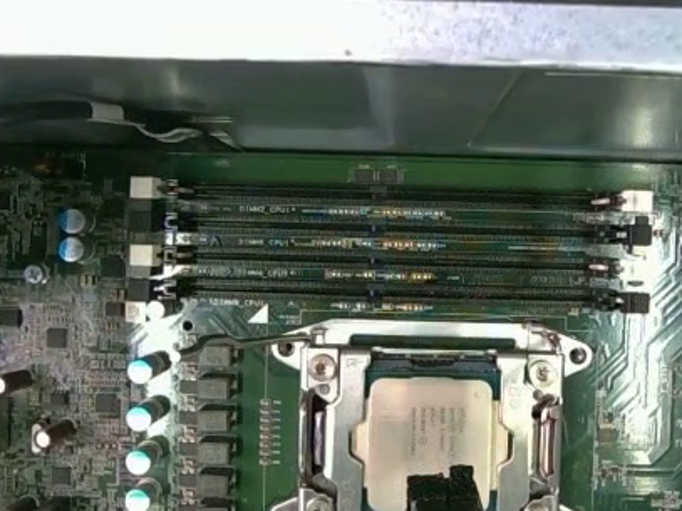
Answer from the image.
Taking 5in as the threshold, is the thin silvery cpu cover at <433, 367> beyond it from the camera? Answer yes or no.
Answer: yes
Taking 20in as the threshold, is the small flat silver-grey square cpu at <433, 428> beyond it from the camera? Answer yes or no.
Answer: no
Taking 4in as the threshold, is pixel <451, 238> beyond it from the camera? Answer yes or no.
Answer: yes
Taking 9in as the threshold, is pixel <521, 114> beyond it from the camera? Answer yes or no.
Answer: no
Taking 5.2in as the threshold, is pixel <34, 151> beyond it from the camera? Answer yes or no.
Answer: yes
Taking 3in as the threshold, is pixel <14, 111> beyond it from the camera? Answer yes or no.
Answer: yes
